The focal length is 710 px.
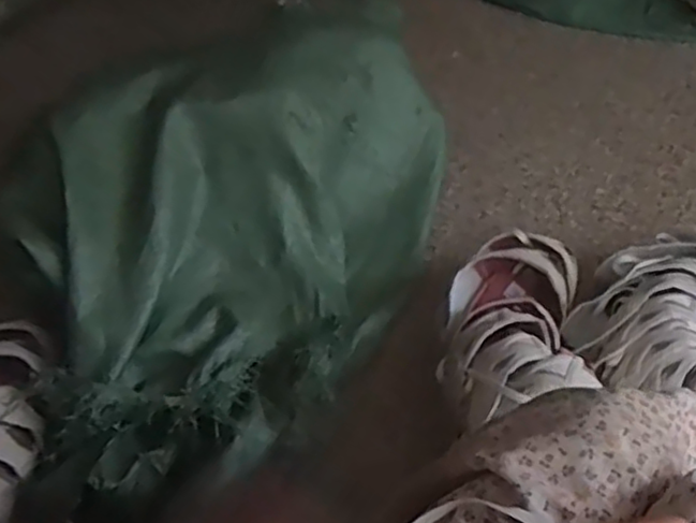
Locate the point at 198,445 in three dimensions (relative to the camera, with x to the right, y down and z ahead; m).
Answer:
(-0.178, 0.228, 0.909)

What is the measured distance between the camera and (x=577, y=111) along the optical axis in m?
1.365

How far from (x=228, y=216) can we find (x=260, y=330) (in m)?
0.180

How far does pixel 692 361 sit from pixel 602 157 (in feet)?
1.861

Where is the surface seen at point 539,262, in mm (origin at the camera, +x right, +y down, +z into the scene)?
(272, 2, 975)

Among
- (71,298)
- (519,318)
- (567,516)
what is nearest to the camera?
(567,516)

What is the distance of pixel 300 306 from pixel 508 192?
43.6 cm

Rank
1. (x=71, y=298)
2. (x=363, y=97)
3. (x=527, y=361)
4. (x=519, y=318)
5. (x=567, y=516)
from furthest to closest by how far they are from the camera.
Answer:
1. (x=363, y=97)
2. (x=71, y=298)
3. (x=519, y=318)
4. (x=527, y=361)
5. (x=567, y=516)

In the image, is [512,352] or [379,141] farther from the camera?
[379,141]

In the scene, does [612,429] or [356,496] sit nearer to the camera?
[612,429]

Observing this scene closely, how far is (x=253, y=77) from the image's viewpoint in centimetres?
114.0

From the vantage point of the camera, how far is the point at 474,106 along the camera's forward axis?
56.32 inches

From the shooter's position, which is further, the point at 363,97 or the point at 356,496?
the point at 363,97

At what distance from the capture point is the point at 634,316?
87.7 cm

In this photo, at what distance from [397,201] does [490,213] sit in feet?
0.560

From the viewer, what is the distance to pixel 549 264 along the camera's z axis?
971 millimetres

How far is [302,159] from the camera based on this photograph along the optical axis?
3.552 ft

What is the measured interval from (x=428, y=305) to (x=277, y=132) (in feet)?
1.095

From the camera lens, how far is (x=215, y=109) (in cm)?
108.1

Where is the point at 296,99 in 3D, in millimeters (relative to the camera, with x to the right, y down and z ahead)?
(-69, -239, 1096)

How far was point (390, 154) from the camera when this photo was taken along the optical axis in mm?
1191

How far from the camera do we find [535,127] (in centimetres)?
135.2

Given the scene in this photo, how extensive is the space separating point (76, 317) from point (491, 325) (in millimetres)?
538
